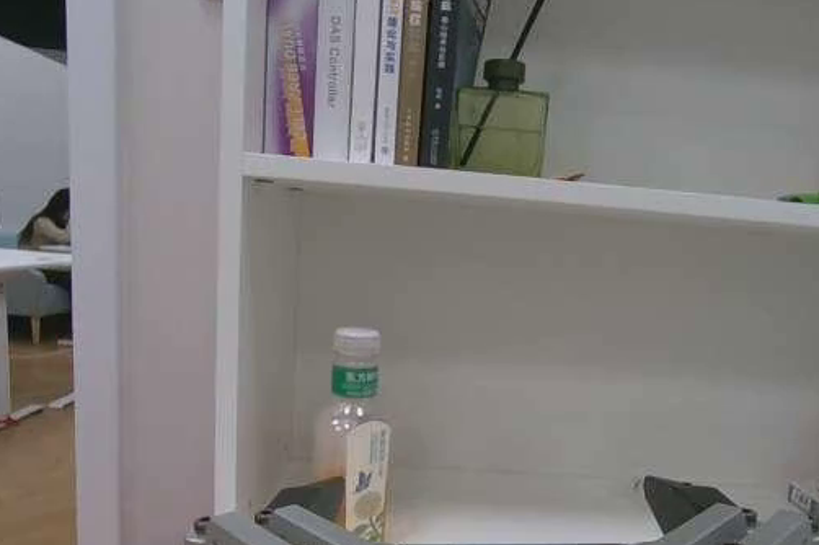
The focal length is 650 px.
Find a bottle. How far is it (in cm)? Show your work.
Pixel: (356, 345)
Edges: (330, 401), (373, 411)
Apparent size = √((373 − 330)² + (411 − 401)²) = 44 px
Actual size ≈ 3.9 cm
Depth = focal length × actual size / apparent size = 650 × 3.9 / 44 = 57.6 cm
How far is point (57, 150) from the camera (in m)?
3.89
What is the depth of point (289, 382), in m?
0.75
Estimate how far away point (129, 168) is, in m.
0.74
